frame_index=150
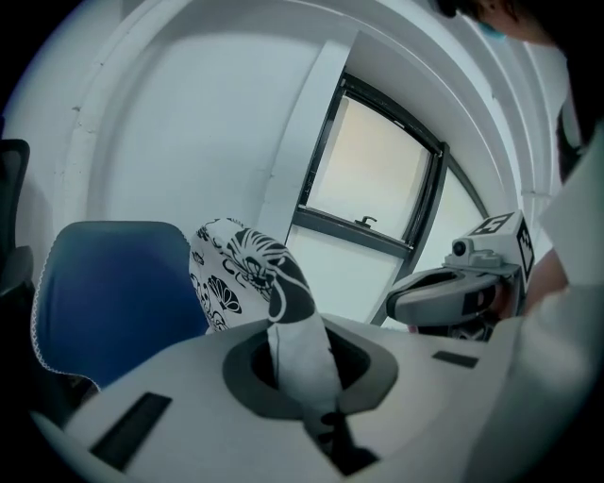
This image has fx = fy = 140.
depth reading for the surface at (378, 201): 805 mm
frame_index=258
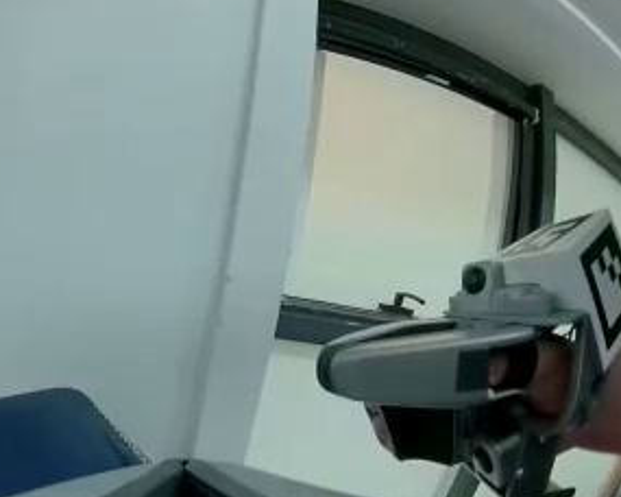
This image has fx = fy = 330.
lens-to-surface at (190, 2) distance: 499 mm
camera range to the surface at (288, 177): 522 mm
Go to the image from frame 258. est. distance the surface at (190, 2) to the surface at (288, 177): 359 mm
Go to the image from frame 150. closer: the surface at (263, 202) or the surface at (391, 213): The surface at (263, 202)
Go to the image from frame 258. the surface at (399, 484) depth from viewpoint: 1039 mm
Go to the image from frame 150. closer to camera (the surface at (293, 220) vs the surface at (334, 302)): The surface at (293, 220)
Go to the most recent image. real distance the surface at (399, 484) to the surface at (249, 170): 1152 mm
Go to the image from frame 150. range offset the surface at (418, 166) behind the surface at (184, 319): 503 mm
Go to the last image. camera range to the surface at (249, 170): 505 mm
